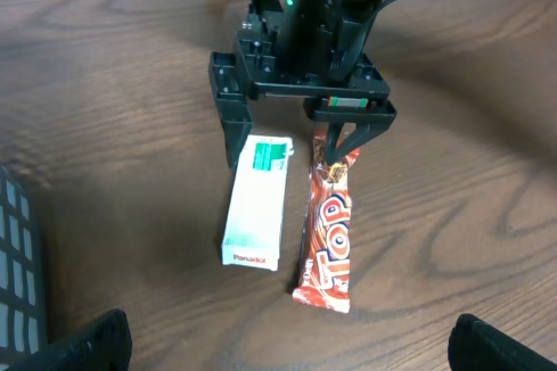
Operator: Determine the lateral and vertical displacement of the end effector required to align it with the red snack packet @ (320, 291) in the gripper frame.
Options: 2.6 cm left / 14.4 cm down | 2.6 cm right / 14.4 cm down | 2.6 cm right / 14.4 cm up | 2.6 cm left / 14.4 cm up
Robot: 2.6 cm right / 14.4 cm down
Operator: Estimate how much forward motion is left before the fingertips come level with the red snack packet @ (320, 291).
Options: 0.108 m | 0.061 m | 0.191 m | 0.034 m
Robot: 0.191 m
